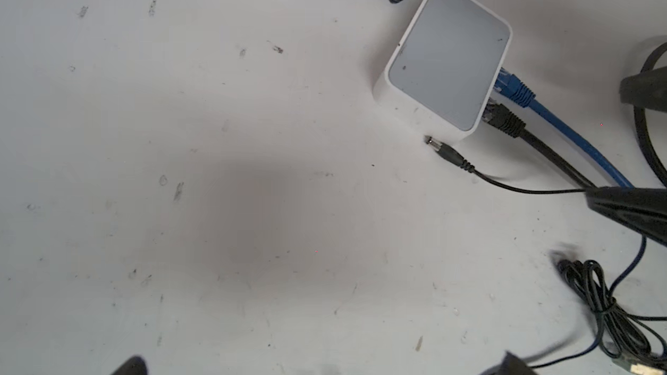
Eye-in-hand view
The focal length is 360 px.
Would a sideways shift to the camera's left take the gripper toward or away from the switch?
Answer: away from
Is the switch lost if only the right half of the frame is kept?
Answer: no
